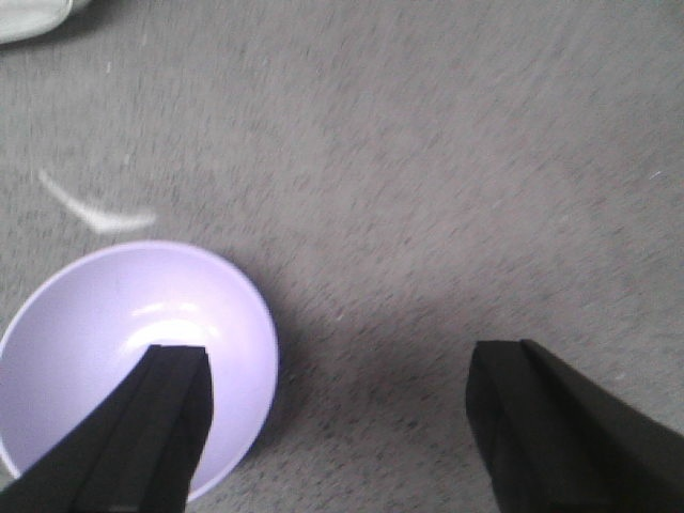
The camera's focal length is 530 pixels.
1. Estimate depth: the spot at (324, 139). In centimeters, please. Number only.
39.2
2. Estimate depth: the spot at (119, 359). In centimeters, please. Number only.
29.7
3. Estimate depth: the spot at (66, 271). In centimeters, please. Number only.
27.4
4. Estimate depth: the spot at (441, 224). In centimeters, please. Number only.
36.7
5. Estimate depth: the spot at (231, 462). In centimeters, please. Number only.
24.2
6. Estimate depth: the spot at (623, 456). In centimeters, please. Number only.
7.3
